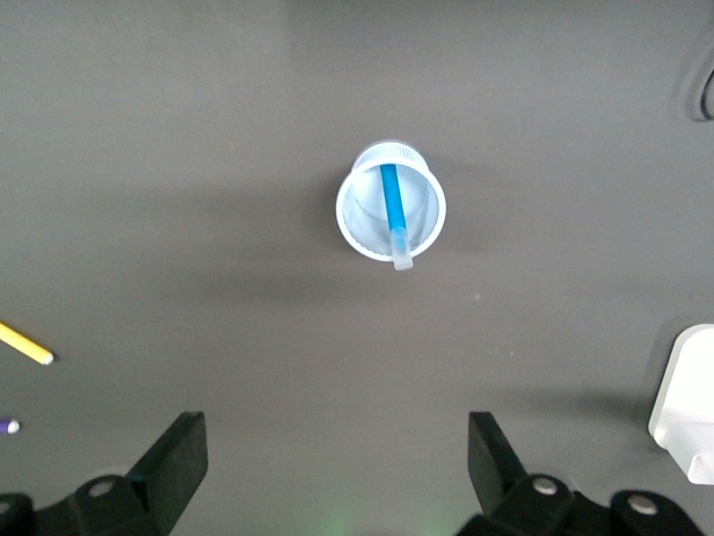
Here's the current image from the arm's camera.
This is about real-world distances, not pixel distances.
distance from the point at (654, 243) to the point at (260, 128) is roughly forty-three centimetres
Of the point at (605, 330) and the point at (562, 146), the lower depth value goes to the point at (562, 146).
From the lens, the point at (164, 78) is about forty-five centimetres away.
